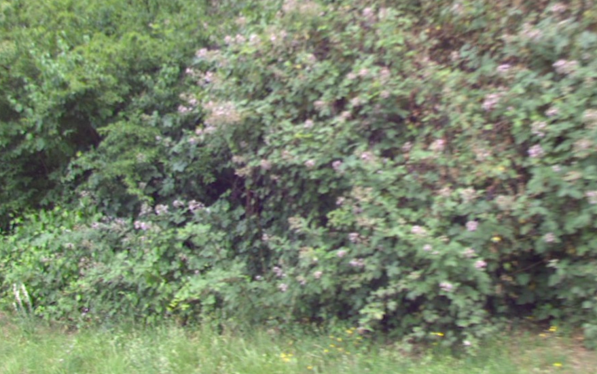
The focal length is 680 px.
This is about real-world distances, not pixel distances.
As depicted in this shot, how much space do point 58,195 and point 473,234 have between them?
260 inches

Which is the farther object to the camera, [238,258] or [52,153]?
[52,153]

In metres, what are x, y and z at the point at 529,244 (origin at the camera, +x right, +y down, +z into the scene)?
(1.84, 0.45, 5.40)

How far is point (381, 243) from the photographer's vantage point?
226 inches

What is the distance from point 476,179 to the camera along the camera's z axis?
5.52m

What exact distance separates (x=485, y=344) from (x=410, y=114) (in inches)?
82.4

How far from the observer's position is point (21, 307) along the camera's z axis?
310 inches

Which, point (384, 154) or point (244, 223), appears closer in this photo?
point (384, 154)

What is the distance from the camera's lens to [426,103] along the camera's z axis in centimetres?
656

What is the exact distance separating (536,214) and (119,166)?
505 cm

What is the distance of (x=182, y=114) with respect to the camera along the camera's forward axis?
8.37 m

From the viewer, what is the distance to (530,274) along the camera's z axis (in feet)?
18.2

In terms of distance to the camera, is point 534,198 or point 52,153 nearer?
point 534,198

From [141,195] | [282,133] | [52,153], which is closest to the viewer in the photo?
[282,133]

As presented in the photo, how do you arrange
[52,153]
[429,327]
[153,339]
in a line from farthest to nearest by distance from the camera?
1. [52,153]
2. [153,339]
3. [429,327]

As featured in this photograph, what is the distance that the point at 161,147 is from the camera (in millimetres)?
8533

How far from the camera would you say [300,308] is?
7032 mm

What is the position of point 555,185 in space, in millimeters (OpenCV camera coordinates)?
(1967, -2, 5260)

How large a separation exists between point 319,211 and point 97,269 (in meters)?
3.04

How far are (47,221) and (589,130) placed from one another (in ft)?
23.7

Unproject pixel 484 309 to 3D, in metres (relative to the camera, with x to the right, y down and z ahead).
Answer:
(1.42, 0.91, 5.13)

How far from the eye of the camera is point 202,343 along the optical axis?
6.80 metres

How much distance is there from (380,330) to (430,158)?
1596 mm
